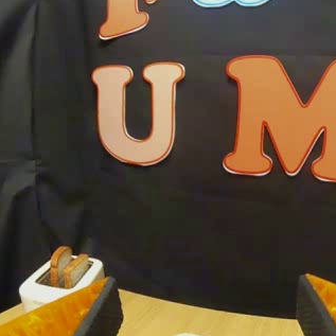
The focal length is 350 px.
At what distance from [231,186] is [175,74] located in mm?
354

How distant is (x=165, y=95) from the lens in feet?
2.90

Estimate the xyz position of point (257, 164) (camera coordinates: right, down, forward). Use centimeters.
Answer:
(21.1, -0.7, 80.1)

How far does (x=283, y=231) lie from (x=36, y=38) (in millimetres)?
1018

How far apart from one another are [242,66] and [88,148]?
546 mm

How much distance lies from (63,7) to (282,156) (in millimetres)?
871

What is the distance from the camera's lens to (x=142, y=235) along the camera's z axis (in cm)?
101.1

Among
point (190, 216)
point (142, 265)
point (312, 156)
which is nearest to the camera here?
point (312, 156)

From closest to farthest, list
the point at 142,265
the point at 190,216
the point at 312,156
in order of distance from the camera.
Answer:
the point at 312,156
the point at 190,216
the point at 142,265

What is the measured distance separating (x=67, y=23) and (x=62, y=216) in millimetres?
724

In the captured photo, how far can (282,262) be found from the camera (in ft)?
2.68

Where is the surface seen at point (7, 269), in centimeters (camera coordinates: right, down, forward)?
(-53.6, 38.9, 101.6)

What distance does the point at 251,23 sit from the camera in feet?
2.44

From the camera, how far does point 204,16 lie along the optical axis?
797 millimetres

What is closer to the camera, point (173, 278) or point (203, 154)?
point (203, 154)

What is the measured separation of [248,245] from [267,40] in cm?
58.2

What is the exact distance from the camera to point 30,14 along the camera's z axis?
40.23 inches

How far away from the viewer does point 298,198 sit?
77.0cm

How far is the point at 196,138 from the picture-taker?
866mm

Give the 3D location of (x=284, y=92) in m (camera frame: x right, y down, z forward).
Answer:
(0.262, -0.194, 0.737)

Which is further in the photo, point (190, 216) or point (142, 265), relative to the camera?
point (142, 265)

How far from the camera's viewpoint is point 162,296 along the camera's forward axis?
3.352 feet

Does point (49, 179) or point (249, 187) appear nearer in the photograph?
point (249, 187)
